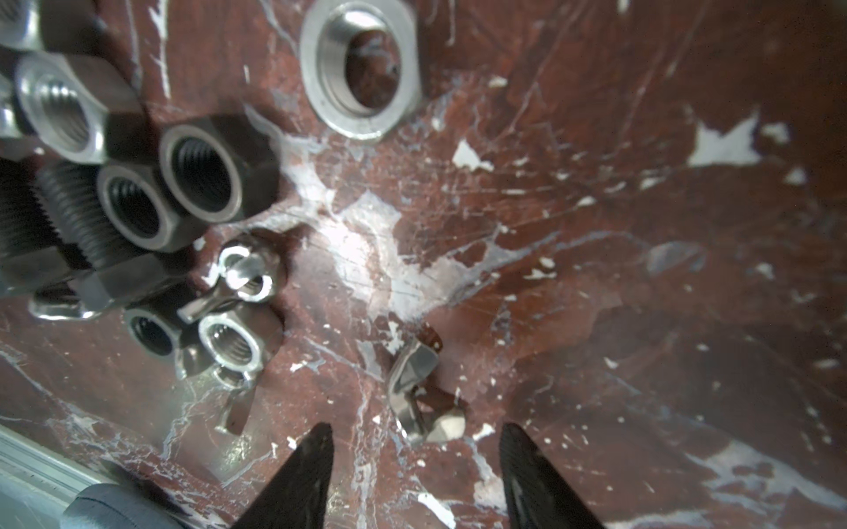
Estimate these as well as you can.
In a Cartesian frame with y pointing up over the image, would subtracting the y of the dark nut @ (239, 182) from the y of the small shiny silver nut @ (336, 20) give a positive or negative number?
positive
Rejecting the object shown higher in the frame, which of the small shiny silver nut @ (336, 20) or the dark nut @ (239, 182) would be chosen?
the dark nut
